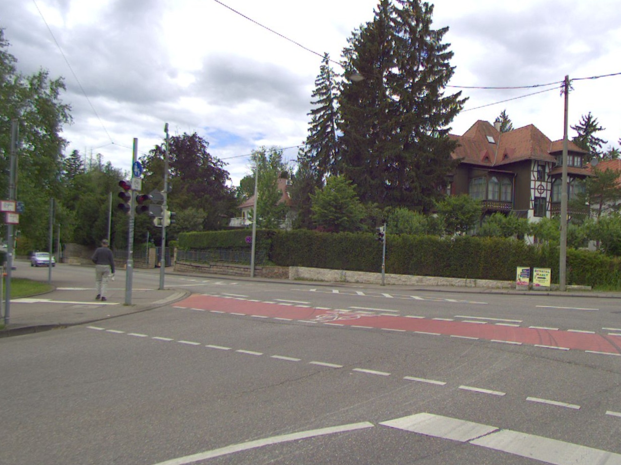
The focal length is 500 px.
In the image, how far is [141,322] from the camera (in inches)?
397

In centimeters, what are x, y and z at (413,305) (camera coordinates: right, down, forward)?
(275, 185, 1304)

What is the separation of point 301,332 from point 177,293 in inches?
323

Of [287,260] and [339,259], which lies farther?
[287,260]

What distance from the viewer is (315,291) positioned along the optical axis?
17713 mm

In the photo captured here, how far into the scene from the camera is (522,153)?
1954 inches

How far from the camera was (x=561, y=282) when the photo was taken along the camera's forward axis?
23789 millimetres

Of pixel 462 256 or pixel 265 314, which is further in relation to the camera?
pixel 462 256

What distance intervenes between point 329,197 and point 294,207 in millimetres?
36498

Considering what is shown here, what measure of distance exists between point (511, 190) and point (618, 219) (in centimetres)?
1732

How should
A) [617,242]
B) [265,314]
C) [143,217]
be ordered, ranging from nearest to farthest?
[265,314], [617,242], [143,217]

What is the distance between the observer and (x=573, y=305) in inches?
531

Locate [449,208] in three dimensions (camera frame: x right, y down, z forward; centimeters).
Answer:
(1037, -168, 3669)

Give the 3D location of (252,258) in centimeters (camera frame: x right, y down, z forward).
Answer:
(-401, 175, 3525)

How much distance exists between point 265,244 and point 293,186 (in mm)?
31953

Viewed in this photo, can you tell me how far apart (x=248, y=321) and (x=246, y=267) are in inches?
1013

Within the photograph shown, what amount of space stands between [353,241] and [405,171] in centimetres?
1243

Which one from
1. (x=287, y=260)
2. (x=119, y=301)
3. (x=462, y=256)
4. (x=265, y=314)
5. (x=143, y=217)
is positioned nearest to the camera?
(x=265, y=314)

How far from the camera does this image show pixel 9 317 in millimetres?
10007

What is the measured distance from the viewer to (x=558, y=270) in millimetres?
23578

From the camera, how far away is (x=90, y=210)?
64.8 m

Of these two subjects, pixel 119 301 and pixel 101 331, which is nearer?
pixel 101 331

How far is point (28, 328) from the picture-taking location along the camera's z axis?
9.27 m
